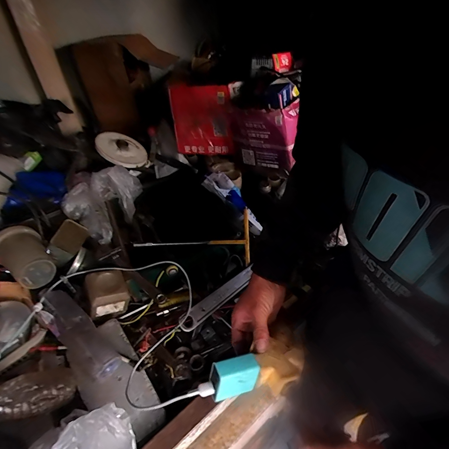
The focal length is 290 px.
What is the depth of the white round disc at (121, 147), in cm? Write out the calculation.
Opposite edges: (94, 140), (148, 160)
Actual size: about 17.9 cm
Apparent size = sqrt((148 - 94)^2 + (160 - 140)^2) = 58 px
Depth = focal length * actual size / apparent size = 290 * 17.9 / 58 = 89.5 cm
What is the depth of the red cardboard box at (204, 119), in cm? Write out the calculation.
Opposite edges: (200, 85), (200, 154)
Actual size: about 20.6 cm
Apparent size = 154 - 85 = 69 px
Depth = focal length * actual size / apparent size = 290 * 20.6 / 69 = 86.6 cm
